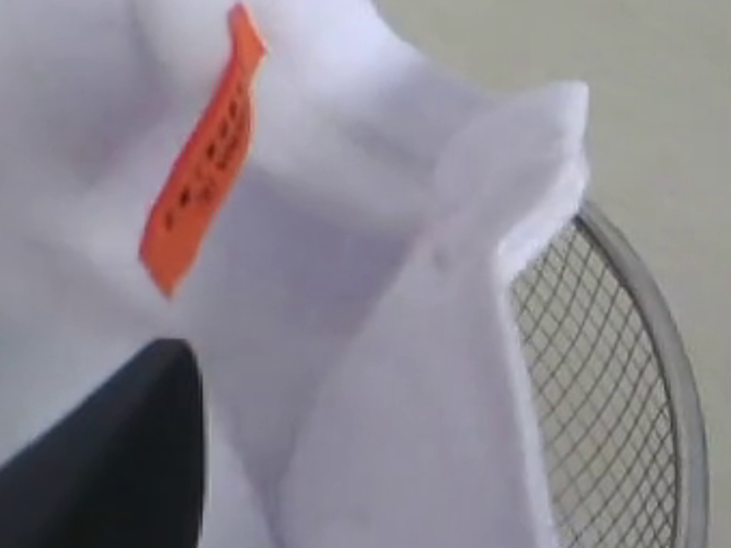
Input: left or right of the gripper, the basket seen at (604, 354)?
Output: Right, that's it.
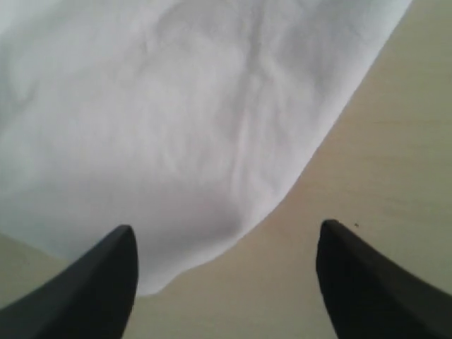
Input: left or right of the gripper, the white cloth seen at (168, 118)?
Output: Left, that's it.
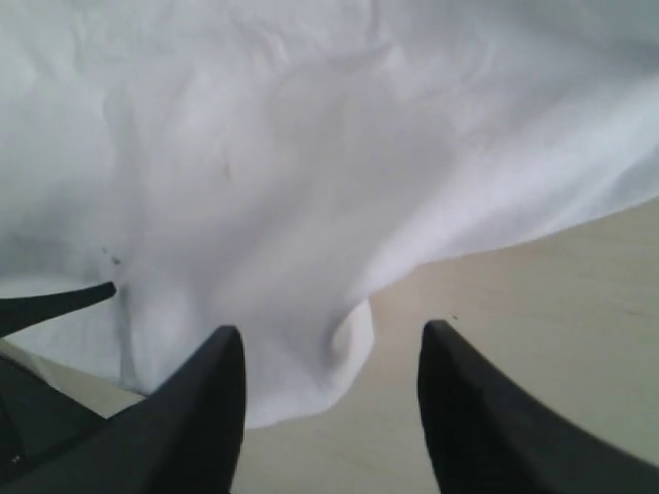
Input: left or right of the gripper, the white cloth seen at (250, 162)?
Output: Left, that's it.
